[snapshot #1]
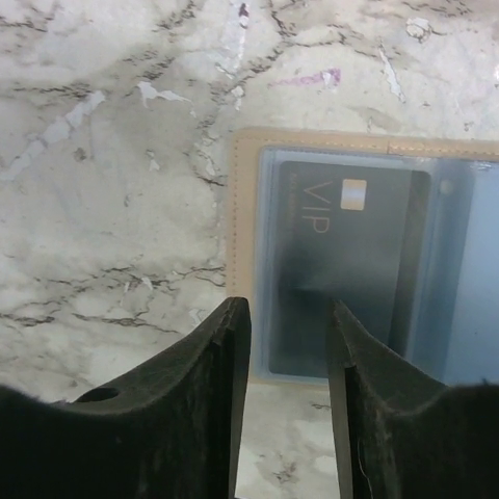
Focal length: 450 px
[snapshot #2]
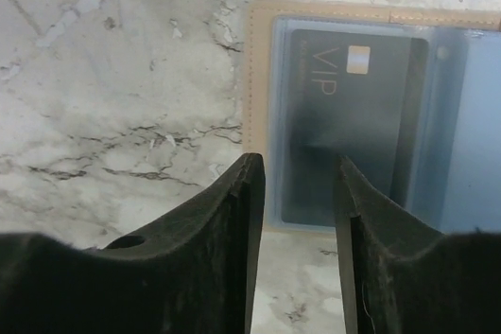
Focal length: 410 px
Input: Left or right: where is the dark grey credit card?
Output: right
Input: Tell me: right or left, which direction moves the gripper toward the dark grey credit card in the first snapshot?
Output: right
